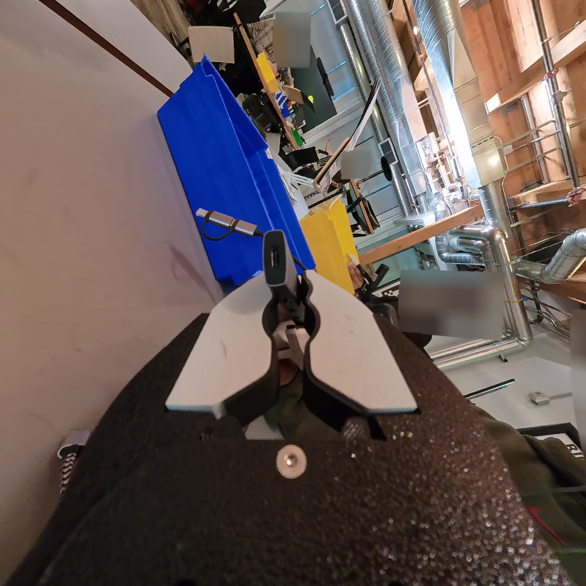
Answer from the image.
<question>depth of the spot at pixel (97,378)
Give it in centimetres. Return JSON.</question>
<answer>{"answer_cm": 16}</answer>
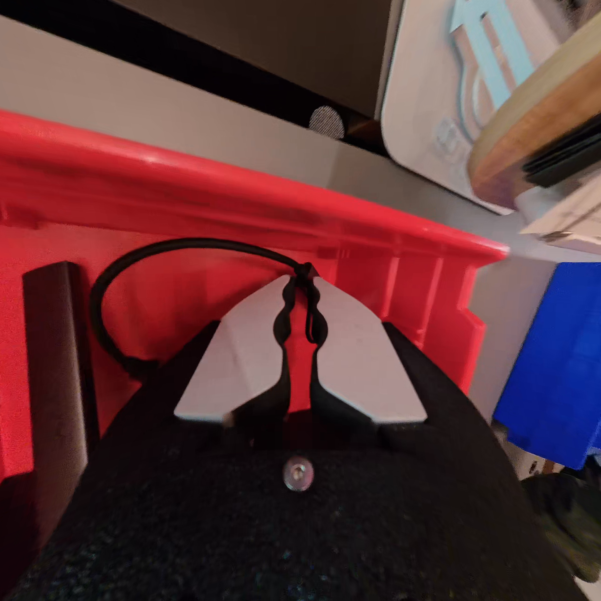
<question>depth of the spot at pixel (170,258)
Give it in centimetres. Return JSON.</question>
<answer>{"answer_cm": 14}</answer>
